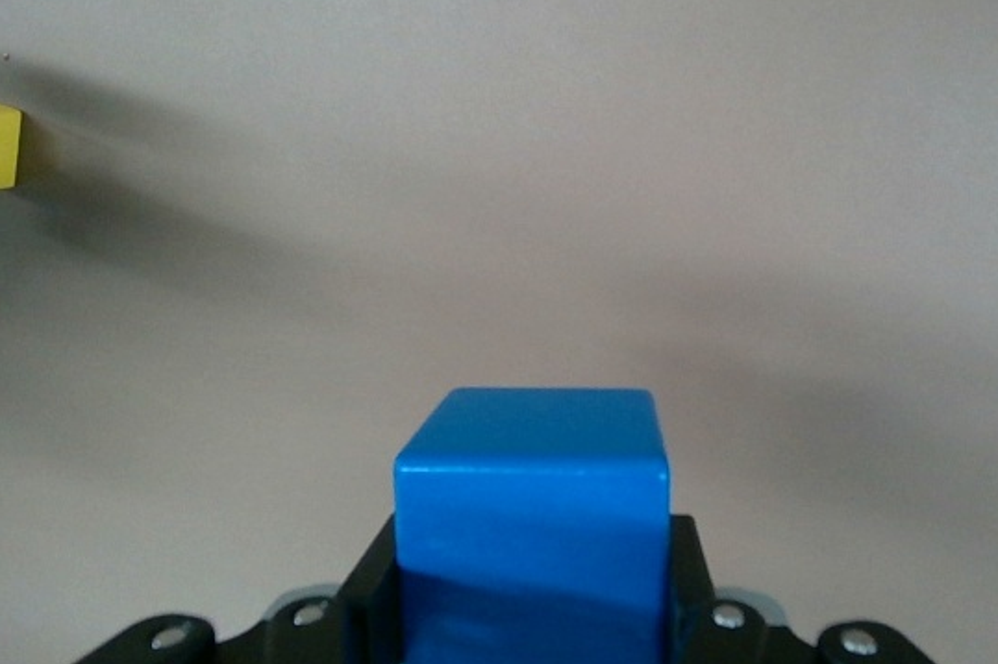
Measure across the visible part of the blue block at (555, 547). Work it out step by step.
Actual size ≈ 5.1 cm
Edge pixels: (397, 547), (667, 547)
Apparent size = 667 - 397 = 270 px
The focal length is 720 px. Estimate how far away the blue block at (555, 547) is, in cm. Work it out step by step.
Distance = focal length × actual size / apparent size = 720 × 5.1 / 270 = 13.6 cm
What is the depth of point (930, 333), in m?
0.429
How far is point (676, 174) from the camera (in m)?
0.419
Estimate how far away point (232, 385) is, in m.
0.464
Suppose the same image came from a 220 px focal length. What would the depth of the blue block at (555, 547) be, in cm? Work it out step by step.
Distance = focal length × actual size / apparent size = 220 × 5.1 / 270 = 4.2 cm
